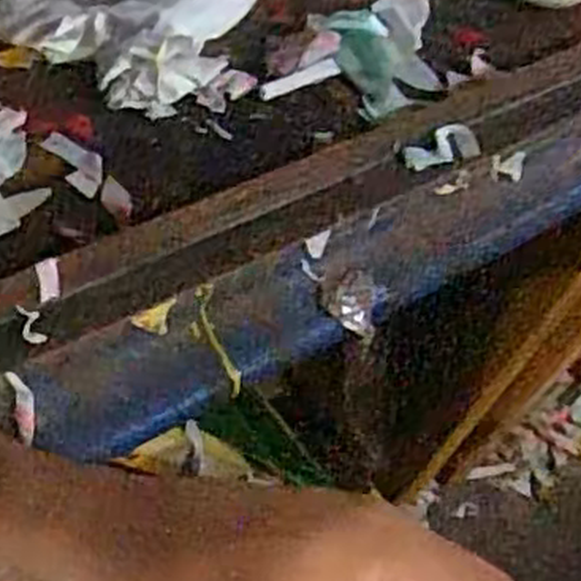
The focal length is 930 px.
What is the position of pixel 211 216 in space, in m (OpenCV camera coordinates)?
(-0.054, -0.050, 0.626)

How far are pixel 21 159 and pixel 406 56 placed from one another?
34.2 centimetres

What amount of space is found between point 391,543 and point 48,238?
41.9cm

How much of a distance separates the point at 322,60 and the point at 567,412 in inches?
46.99

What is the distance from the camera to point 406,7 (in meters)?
0.815

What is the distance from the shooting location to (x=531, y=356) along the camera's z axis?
128.8 cm

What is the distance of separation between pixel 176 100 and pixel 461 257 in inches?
13.04

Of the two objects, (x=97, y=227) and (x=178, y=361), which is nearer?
(x=97, y=227)

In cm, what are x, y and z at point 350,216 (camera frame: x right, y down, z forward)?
(4.3, -5.4, 68.4)

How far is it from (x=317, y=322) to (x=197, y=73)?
234mm

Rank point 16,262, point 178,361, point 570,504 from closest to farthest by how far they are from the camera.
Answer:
1. point 16,262
2. point 178,361
3. point 570,504

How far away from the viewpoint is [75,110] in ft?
2.372

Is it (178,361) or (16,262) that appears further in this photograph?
(178,361)

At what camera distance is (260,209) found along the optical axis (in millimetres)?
649

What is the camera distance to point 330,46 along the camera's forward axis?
783mm

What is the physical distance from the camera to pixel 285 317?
81.0 cm

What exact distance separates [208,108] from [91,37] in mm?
123

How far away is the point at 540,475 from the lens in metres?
1.726

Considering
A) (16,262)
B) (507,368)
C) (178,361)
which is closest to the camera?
(16,262)

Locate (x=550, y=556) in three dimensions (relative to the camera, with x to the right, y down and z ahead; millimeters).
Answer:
(452, 467, 1637)

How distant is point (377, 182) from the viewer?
0.688m

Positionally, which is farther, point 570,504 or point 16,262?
point 570,504

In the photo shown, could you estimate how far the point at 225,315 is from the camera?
791mm
